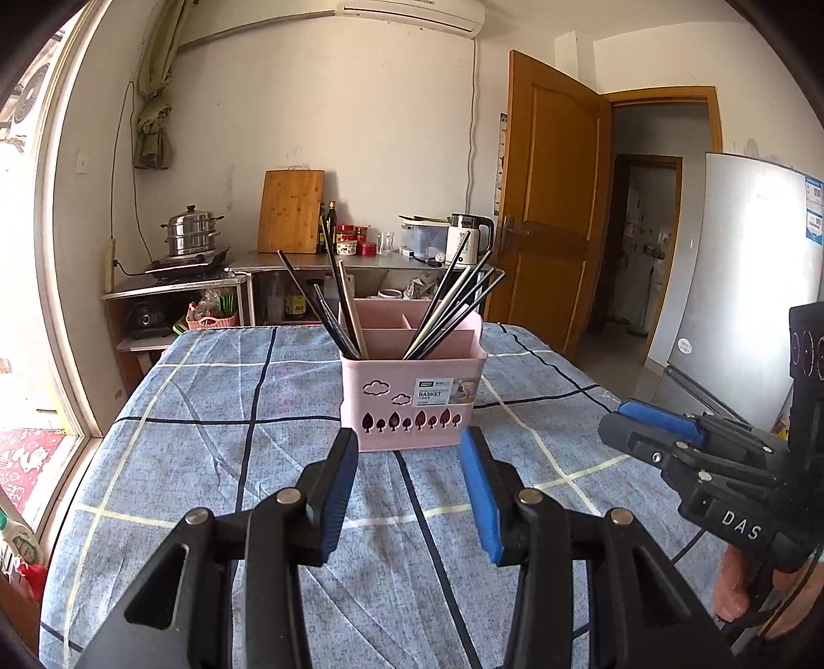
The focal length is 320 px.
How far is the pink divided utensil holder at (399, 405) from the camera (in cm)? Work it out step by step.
True span: about 13.8 cm
Edges: (342, 375), (480, 376)
Span in the image = sqrt((480 - 342)^2 + (376 - 375)^2) = 138 px
Depth = focal length * true span / span in the image = 320 * 13.8 / 138 = 32.0 cm
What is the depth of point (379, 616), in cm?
16.4
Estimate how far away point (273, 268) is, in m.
1.11
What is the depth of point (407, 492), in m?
0.28
